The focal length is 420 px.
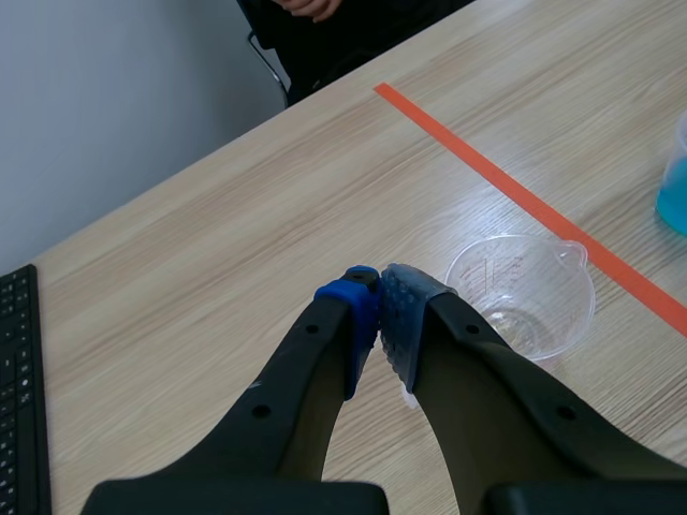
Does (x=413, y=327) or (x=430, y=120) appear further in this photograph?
(x=430, y=120)

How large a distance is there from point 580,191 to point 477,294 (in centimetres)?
16.3

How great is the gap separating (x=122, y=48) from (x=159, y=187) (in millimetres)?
371

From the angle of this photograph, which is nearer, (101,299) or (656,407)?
(656,407)

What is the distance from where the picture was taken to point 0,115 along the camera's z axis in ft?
1.971

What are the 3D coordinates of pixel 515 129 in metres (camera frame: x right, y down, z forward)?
(0.191, -0.155, 0.474)

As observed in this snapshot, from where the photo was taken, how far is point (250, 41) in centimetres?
97.6

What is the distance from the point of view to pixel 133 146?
810mm

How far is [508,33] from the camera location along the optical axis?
575 millimetres

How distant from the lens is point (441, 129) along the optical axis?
1.653ft

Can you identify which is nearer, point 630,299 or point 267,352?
point 630,299

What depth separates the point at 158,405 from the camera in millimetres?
396

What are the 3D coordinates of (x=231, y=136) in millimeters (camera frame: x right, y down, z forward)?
(-292, -327, 1062)

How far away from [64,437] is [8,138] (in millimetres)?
466

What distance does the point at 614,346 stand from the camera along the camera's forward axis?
0.322 meters

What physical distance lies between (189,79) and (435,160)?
68.2 centimetres

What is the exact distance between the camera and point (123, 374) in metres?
0.425
